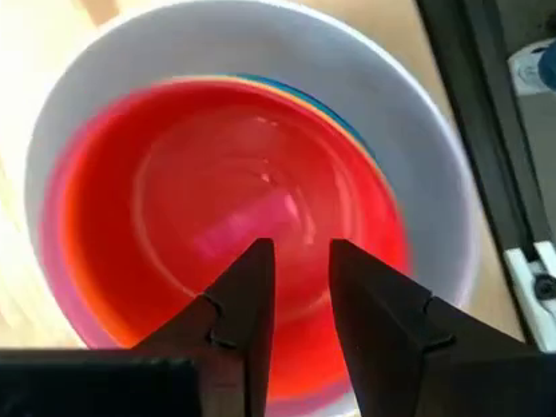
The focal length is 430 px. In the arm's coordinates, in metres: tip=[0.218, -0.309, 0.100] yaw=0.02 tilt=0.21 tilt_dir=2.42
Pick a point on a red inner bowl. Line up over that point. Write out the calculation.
Red inner bowl: pixel (214, 166)
Spot straight below the gripper: (313, 205)
Gap right in the image ≈ -0.039 m
Gap up in the image ≈ 0.015 m
Image right, in the arm's axes = (cos(yaw), sin(yaw)) = (cos(0.02), sin(0.02)) = (1.000, 0.020)
Image up, in the arm's axes = (-sin(yaw), cos(yaw)) = (-0.020, 1.000)
Move = gap right × image right + gap up × image up = -0.039 × (1.000, 0.020) + 0.015 × (-0.020, 1.000) = (-0.039, 0.014) m
Goal = tip + move = (0.218, -0.309) + (-0.039, 0.014) = (0.179, -0.295) m
Length of the move = √((-0.039)² + 0.014²) = 0.041 m
Already lined up (within 0.02 m)? 0.041 ≥ 0.02, so no
